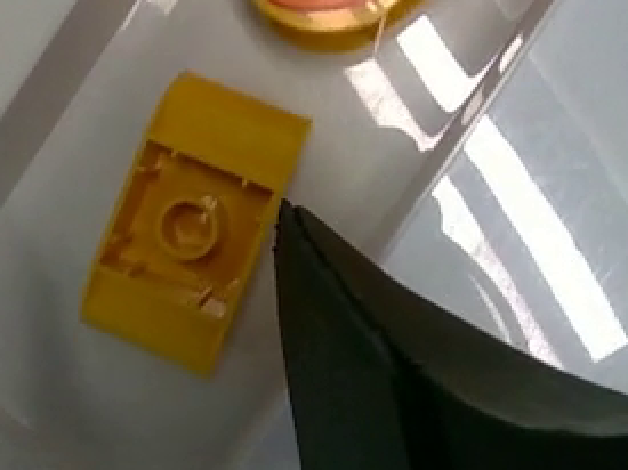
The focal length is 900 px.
The image puts the upside-down orange-yellow brick located at column 197, row 217 at a depth of 17.5cm.
The extra depth of the spot at column 400, row 215 over the spot at column 320, row 382 is 9.4cm.
Between the spot at column 51, row 354 and the spot at column 345, row 464, the object deeper in the scene is the spot at column 51, row 354.
Looking through the camera, the spot at column 519, row 144 is about 20.7cm away.
The scene depth at the spot at column 439, row 44 is 20.6cm.
